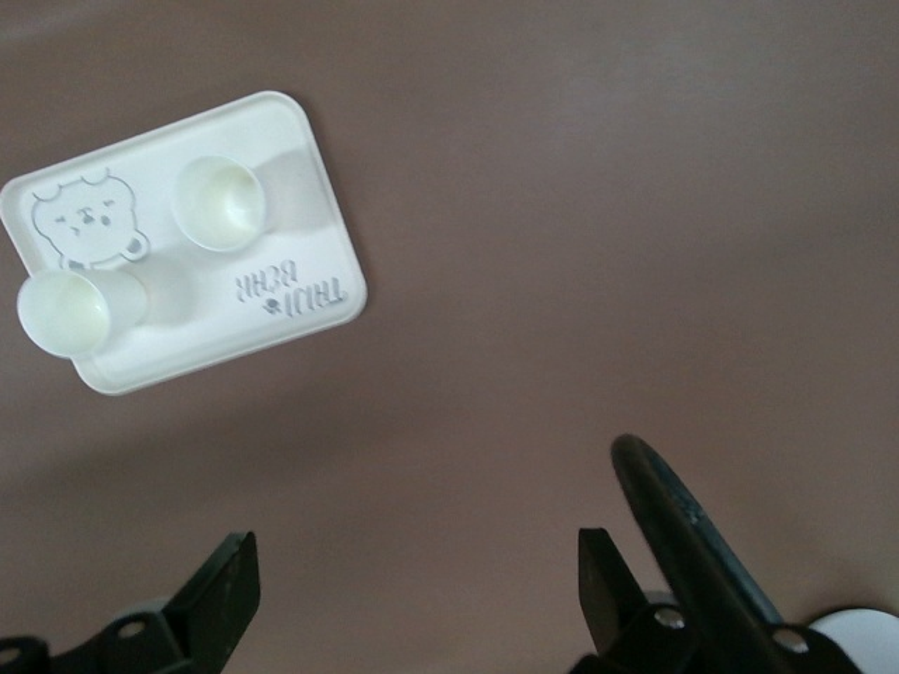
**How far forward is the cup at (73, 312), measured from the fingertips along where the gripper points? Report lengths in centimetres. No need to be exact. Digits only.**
31

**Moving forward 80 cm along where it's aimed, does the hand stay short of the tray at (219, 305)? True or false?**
False.

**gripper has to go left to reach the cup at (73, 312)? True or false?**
True.

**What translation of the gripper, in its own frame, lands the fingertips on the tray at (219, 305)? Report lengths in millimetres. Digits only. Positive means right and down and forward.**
[-217, -50, 384]

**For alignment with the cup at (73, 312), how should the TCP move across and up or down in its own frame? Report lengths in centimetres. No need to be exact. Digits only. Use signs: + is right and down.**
[-31, -5]

